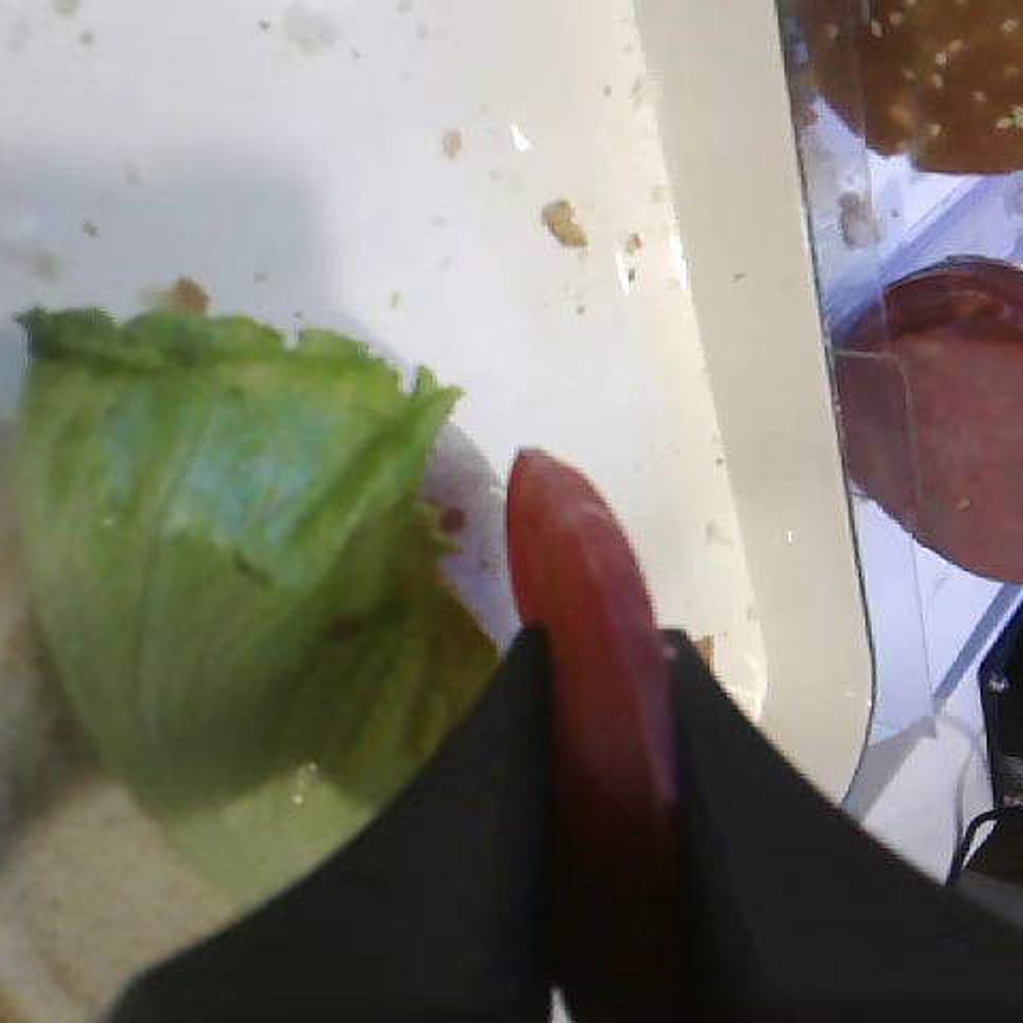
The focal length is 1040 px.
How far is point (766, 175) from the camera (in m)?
0.197
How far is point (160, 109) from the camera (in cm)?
12.6
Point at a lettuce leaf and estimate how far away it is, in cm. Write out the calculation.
Location: (265, 648)
Edge pixels: (40, 621), (438, 562)
Apparent size = √((438 - 40)² + (621 - 562)²) = 402 px
True size ≈ 4.5 cm
Distance = focal length × true size / apparent size = 1040 × 4.5 / 402 = 11.6 cm
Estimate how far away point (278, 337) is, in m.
0.122
